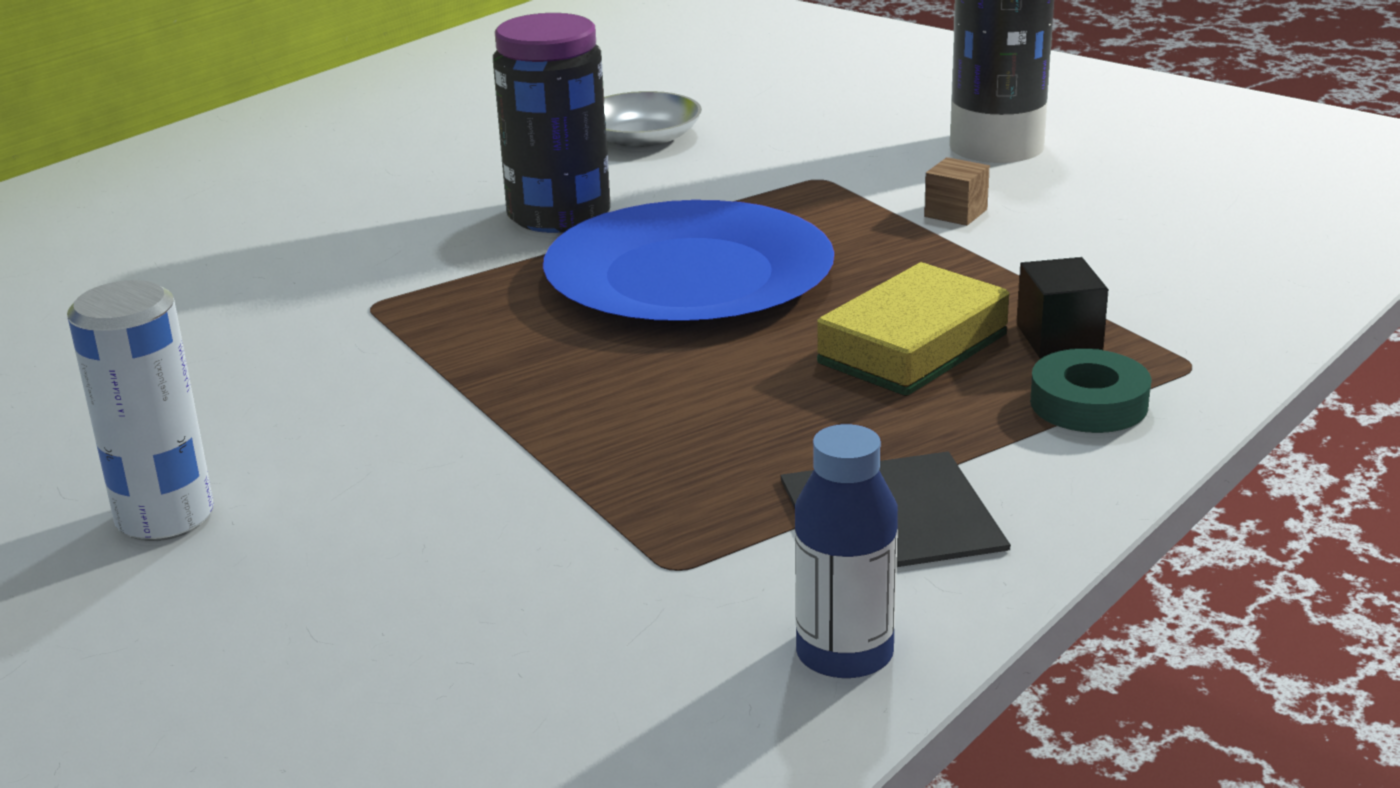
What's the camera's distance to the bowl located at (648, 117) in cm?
149.4
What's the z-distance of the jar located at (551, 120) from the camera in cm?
125.1
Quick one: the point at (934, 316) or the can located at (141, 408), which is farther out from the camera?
point at (934, 316)
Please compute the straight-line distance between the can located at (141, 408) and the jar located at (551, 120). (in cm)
43.8
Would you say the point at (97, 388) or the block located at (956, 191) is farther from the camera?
block located at (956, 191)
